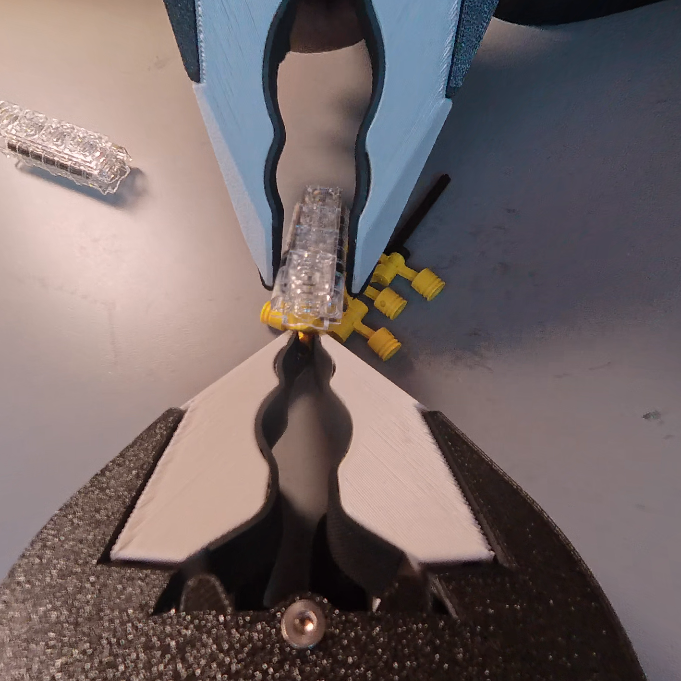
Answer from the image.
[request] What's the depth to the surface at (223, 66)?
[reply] 116 mm
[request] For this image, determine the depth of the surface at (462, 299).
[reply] 168 mm
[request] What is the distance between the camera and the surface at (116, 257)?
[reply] 178 mm
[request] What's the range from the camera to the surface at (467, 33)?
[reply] 116 mm
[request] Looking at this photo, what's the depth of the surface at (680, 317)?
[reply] 165 mm
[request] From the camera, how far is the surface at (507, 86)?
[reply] 215 mm
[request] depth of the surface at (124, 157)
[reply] 191 mm
